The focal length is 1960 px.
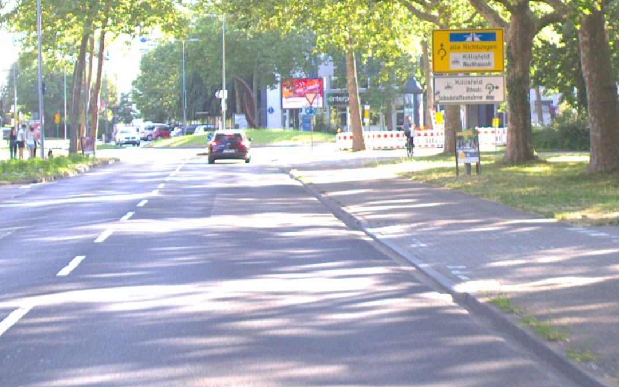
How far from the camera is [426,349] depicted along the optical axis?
14852 mm

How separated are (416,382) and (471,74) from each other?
127ft

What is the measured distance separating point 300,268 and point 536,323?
7853 millimetres

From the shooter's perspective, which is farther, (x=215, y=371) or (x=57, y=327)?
(x=57, y=327)

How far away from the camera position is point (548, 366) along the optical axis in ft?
46.1

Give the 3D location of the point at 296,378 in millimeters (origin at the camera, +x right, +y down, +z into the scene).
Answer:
(-87, 1228, 13114)

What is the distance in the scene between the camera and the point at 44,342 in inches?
609

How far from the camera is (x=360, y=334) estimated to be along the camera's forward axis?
16012 millimetres

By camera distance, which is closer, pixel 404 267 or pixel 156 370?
pixel 156 370

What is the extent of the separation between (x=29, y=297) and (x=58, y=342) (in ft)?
13.5

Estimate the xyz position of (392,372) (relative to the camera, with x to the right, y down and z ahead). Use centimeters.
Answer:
(57, 121, 1348)

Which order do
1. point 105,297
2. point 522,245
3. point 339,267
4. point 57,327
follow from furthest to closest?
point 522,245, point 339,267, point 105,297, point 57,327

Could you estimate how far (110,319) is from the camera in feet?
56.7

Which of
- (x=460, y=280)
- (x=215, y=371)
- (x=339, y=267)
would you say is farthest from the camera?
(x=339, y=267)

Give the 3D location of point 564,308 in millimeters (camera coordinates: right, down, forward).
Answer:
(2251, 1010, 17371)

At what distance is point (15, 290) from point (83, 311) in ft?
8.83

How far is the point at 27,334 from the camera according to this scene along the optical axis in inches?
634

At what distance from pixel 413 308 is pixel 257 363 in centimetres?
446

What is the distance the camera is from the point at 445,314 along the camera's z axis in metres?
17.8

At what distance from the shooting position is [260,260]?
24.5 metres

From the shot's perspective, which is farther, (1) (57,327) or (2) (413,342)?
(1) (57,327)

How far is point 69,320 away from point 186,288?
10.6 feet

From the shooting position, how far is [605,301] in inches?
706
